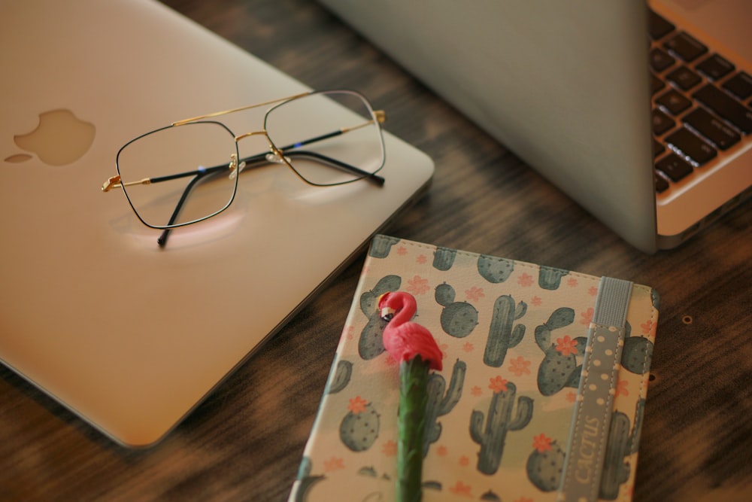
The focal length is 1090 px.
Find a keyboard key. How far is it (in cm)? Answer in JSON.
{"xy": [712, 129], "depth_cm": 49.9}
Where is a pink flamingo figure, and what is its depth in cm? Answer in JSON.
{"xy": [407, 330], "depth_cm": 44.0}
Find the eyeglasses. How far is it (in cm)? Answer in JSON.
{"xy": [214, 158], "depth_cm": 50.0}
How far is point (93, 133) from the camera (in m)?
0.503
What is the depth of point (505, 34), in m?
0.457
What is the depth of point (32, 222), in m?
0.478
